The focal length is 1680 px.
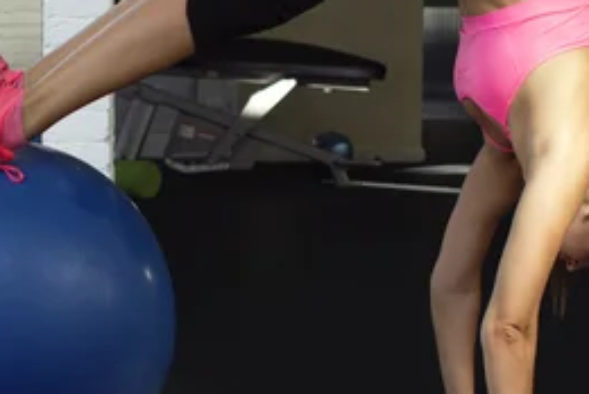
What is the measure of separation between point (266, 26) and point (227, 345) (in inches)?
64.9

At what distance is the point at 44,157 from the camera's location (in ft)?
8.42

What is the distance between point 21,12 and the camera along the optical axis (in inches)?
144

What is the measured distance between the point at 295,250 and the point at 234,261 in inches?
12.8

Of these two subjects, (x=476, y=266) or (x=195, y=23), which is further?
(x=476, y=266)

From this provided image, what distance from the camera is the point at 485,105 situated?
2.61 metres

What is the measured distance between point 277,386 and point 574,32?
1257 millimetres

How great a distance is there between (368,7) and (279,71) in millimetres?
1433

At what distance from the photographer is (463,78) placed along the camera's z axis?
8.66 feet

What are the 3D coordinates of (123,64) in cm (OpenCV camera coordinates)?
(-25, -19, 243)

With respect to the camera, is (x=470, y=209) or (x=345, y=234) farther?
(x=345, y=234)

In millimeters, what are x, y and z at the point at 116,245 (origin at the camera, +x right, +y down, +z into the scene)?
(-262, 72, 2463)

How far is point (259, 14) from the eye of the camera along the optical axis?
7.74ft

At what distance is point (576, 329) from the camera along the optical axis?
13.7 feet

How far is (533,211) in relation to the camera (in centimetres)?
241

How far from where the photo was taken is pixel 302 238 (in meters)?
5.72

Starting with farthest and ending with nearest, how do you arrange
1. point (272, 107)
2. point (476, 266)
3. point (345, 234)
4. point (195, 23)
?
point (272, 107)
point (345, 234)
point (476, 266)
point (195, 23)

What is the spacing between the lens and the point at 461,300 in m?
2.94

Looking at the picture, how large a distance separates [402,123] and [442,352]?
18.7 feet

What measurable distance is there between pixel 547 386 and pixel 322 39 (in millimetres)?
5114

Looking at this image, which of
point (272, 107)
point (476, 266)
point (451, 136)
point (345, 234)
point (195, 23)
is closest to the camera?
point (195, 23)

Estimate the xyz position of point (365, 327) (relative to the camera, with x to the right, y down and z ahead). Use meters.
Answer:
(0.18, 0.32, 4.18)

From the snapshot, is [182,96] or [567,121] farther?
[182,96]
